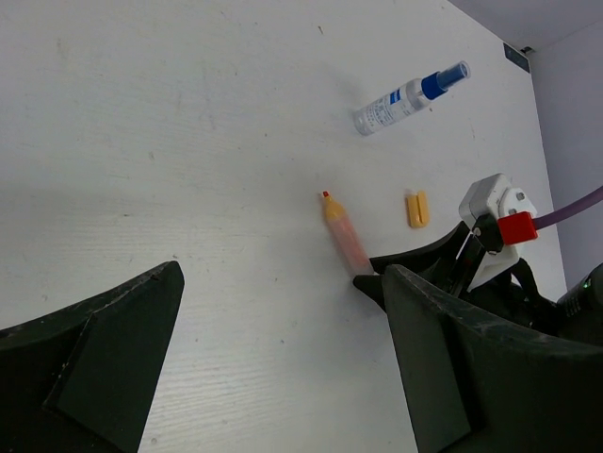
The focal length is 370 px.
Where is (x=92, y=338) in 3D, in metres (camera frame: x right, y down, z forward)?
(-0.048, 0.026, 0.088)

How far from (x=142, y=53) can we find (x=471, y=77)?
0.541 meters

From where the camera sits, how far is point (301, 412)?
13.05 inches

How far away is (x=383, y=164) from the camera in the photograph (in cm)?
45.1

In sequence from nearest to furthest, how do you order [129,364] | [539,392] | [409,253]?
[539,392], [129,364], [409,253]

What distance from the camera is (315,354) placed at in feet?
1.149

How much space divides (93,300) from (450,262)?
0.854 ft

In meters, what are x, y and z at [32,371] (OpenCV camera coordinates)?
(-0.049, 0.026, 0.068)

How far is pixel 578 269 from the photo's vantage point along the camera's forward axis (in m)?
0.742

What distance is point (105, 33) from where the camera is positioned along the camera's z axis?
28.3 centimetres

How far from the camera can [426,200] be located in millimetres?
460

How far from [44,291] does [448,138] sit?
20.69 inches

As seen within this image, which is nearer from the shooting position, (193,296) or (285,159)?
(193,296)

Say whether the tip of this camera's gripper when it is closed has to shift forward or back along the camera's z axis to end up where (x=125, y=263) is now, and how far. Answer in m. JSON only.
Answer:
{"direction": "forward", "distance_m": 0.118}

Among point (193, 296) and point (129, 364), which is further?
point (193, 296)

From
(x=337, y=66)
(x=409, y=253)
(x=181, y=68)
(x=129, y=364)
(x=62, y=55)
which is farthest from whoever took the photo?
(x=337, y=66)

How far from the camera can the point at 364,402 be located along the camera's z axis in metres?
0.375

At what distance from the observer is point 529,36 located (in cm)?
77.1

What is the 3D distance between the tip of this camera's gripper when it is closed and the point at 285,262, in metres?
0.198

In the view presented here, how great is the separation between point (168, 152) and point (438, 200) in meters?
0.365

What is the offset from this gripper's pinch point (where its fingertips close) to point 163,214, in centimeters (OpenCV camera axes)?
(-9.7, -2.9, 13.9)

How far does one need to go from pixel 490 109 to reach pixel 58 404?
728 mm

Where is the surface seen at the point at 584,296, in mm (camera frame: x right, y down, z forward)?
(186, 43, 234)

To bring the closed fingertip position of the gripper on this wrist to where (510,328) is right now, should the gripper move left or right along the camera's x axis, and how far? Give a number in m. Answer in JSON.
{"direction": "right", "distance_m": 0.054}

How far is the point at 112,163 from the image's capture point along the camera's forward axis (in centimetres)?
27.2

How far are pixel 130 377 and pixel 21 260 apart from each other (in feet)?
0.584

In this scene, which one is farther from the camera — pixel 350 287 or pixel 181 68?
pixel 350 287
